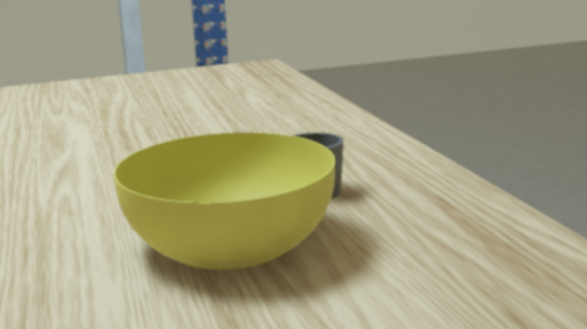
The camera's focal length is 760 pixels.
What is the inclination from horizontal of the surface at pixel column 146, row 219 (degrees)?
81 deg
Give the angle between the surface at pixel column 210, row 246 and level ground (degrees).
65 deg
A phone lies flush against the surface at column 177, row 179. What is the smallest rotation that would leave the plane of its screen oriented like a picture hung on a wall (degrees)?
24 deg
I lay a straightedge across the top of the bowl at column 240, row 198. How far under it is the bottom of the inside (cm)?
8 centimetres
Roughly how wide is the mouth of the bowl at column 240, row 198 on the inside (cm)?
20 centimetres
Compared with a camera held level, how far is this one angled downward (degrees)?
19 deg
